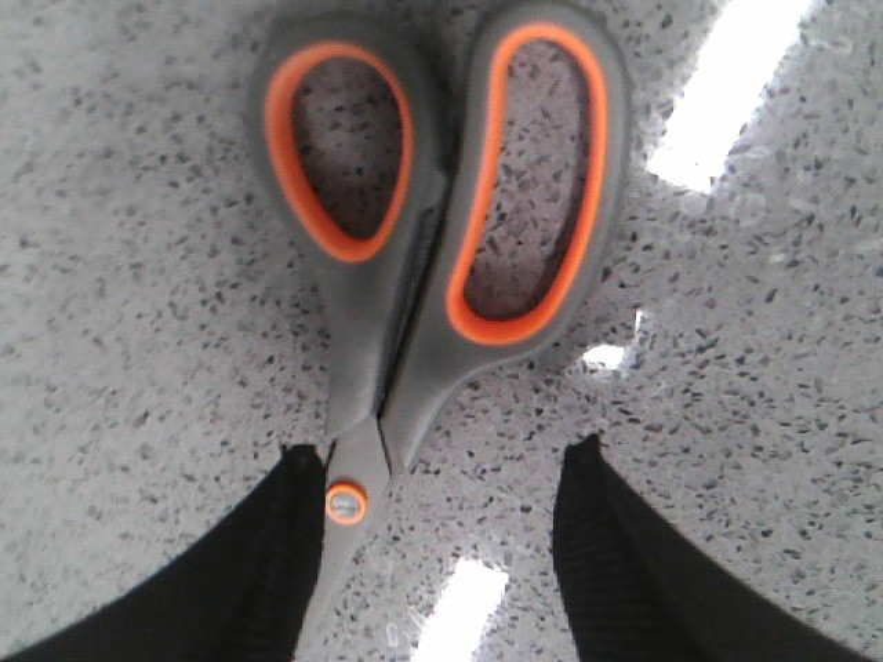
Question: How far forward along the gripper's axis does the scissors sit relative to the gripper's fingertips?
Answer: 4 centimetres in the pointing direction.

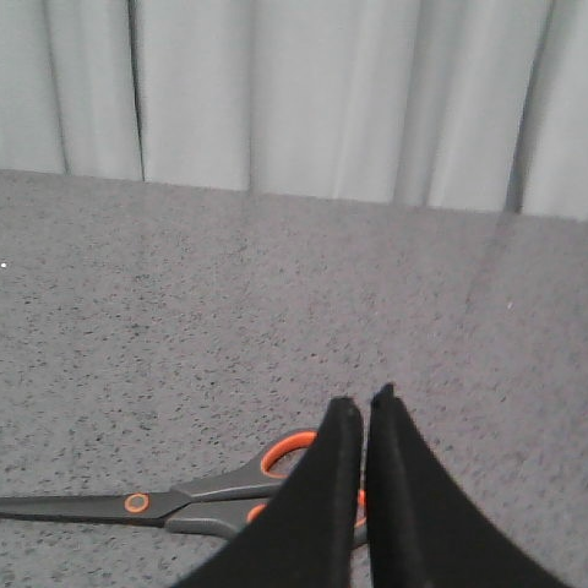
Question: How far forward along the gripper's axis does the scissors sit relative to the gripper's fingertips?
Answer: 15 centimetres in the pointing direction.

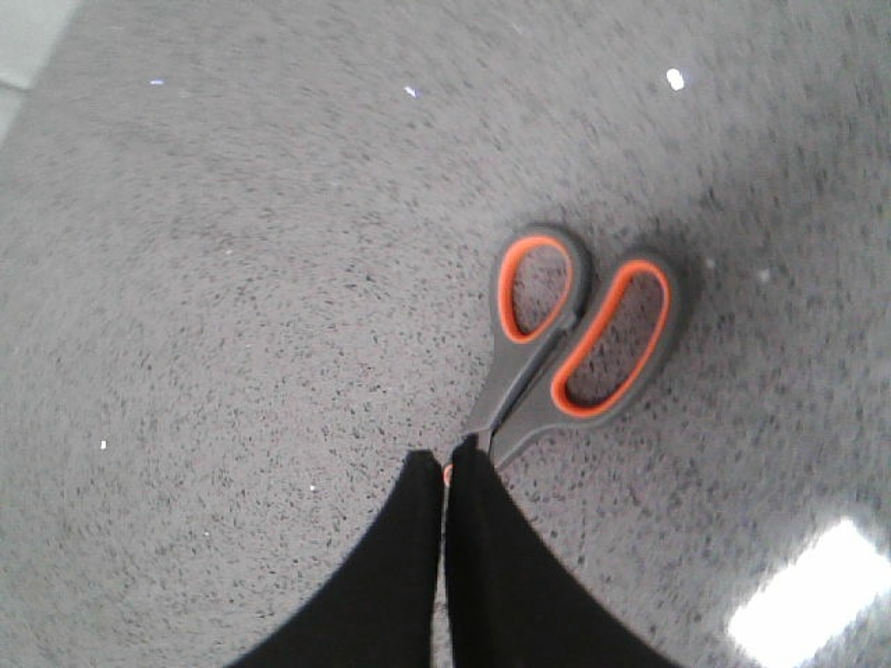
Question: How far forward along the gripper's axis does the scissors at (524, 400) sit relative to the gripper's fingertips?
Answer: 14 centimetres in the pointing direction.

